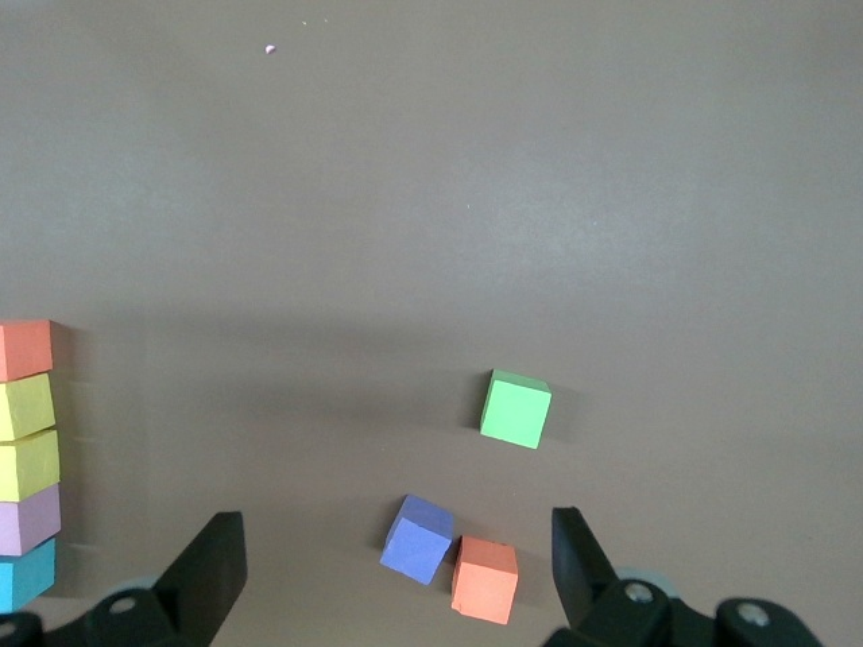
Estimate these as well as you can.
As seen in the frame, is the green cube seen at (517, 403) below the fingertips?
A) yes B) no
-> B
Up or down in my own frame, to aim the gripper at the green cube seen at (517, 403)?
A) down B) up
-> A
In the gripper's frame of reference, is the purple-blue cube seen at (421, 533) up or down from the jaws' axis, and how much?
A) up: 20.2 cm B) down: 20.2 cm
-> B
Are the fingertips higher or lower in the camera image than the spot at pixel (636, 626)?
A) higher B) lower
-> A
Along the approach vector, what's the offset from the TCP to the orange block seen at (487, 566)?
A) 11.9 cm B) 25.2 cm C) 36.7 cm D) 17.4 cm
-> C
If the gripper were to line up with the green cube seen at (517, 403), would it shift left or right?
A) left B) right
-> B
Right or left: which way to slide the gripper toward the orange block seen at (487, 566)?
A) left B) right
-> B
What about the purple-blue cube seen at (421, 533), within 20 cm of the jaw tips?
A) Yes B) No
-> B
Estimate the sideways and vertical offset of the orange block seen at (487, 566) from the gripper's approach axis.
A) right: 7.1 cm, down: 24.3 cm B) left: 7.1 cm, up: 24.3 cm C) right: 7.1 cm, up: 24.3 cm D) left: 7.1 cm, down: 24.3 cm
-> A
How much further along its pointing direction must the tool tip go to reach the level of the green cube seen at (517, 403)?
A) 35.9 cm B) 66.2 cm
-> A
